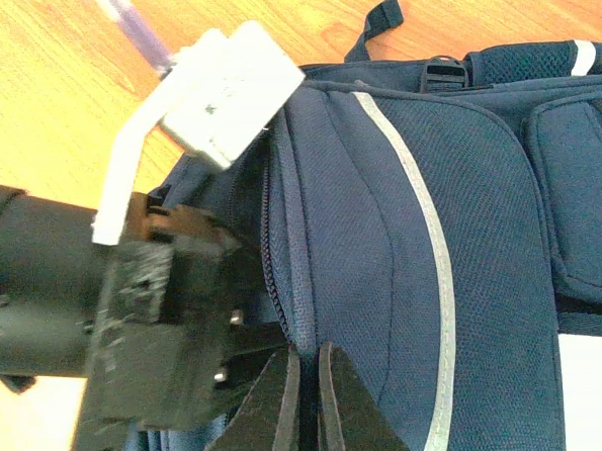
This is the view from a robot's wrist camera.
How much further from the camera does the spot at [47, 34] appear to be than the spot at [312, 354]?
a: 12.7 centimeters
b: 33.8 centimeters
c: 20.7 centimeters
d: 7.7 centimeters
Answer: b
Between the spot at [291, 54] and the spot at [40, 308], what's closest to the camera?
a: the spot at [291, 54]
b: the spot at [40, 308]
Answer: b
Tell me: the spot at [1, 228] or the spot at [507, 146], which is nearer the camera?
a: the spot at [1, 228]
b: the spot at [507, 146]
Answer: a
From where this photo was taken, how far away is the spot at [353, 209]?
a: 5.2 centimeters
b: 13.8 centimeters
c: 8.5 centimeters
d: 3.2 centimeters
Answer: b
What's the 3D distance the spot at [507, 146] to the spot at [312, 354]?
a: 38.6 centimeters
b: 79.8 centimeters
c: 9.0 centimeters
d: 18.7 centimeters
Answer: d
